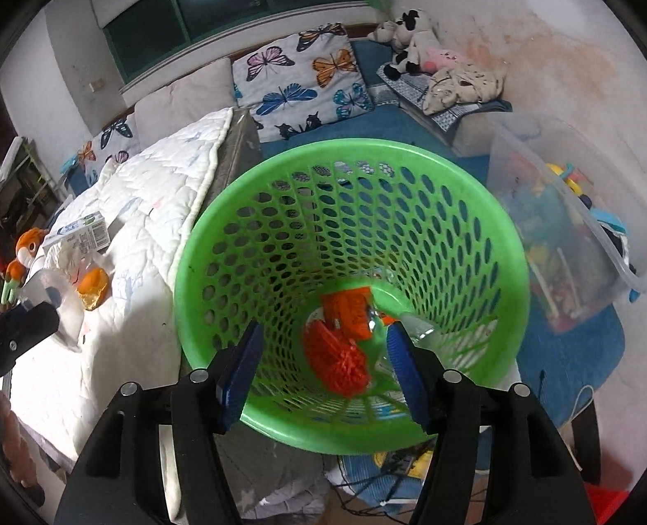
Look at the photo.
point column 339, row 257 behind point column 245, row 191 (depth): 13.9 cm
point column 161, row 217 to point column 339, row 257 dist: 24.9 cm
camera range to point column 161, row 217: 25.3 cm
